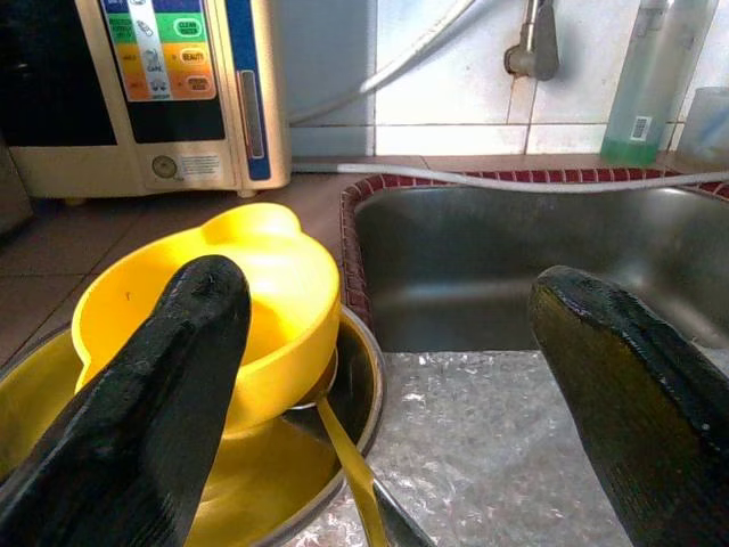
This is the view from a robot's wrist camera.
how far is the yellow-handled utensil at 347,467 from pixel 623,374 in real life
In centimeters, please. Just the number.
10

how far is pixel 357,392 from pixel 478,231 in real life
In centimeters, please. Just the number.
37

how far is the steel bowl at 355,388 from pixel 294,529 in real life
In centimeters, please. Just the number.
7

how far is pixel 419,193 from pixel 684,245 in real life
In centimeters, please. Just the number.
31

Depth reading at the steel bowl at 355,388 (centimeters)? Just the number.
20

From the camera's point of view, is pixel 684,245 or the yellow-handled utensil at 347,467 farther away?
pixel 684,245

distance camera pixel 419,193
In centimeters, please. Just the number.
50

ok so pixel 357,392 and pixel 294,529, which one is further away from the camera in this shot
pixel 357,392

